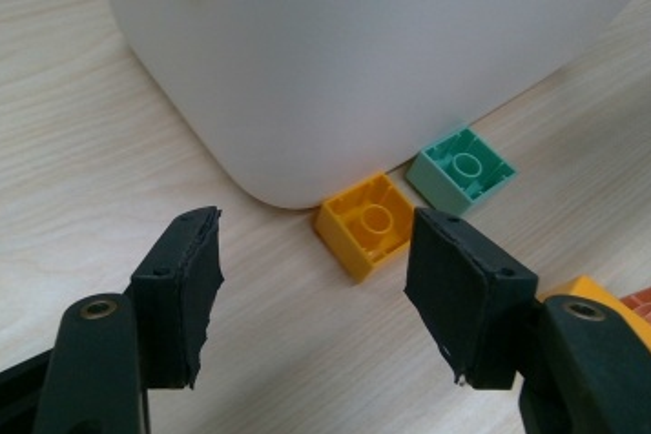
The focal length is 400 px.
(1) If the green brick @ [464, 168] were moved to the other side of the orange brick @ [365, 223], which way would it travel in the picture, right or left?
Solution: left
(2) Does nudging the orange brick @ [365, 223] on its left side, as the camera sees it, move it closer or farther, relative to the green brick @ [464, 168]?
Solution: closer
